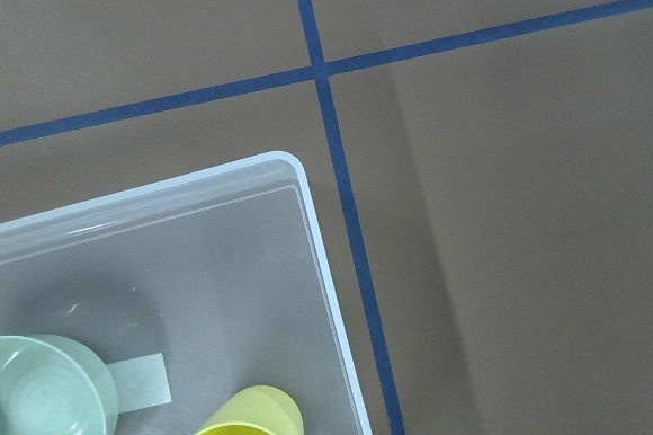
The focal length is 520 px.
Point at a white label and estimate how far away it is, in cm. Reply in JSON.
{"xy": [141, 382], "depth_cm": 36.5}
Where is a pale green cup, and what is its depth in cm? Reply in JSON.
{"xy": [52, 390], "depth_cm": 36.4}
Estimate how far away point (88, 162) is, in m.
0.371
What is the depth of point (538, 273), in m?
0.374
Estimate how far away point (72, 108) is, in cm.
37.2
